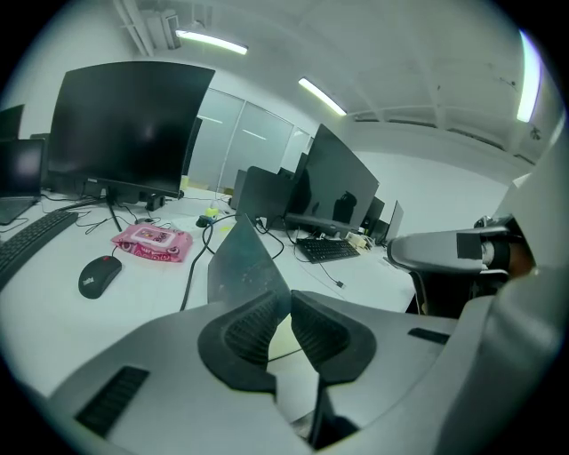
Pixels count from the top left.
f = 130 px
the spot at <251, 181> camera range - 20.7in.
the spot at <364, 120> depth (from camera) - 125.9in.
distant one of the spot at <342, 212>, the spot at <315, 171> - The spot at <342, 212>.
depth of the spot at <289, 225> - 26.8in.
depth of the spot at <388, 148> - 104.4in.
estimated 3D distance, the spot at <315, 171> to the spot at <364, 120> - 185.3in.
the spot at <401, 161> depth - 94.8in.
